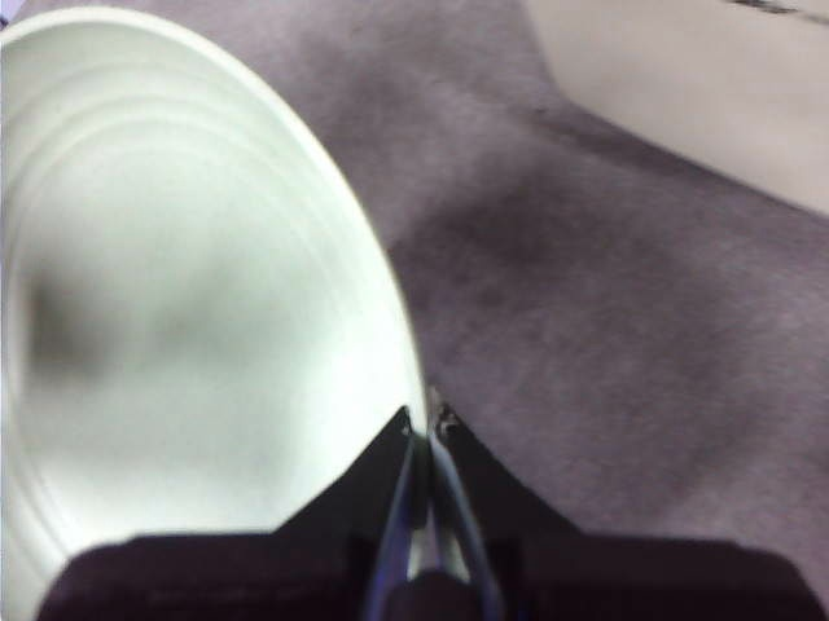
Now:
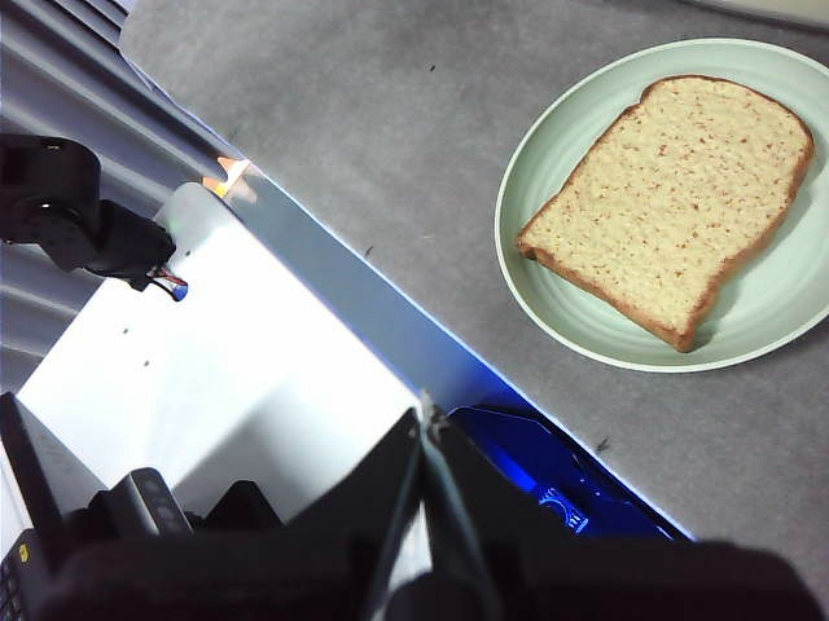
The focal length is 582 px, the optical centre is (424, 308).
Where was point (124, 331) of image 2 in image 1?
out of view
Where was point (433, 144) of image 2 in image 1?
hidden
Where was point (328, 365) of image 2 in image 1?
out of view
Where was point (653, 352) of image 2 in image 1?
out of view
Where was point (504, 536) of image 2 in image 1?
on the gripper
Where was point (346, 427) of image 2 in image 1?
out of view
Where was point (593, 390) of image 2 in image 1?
out of view
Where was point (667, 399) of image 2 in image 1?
out of view
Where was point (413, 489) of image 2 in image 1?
on the gripper
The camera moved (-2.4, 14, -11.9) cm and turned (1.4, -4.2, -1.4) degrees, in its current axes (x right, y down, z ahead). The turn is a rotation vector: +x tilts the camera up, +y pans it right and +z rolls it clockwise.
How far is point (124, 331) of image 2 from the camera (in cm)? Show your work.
Match in image 1: out of view, so can't triangulate
Depth ~ 55.0 cm
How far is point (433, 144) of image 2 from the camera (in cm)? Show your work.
Match in image 1: hidden, so can't triangulate
Depth ~ 44.3 cm
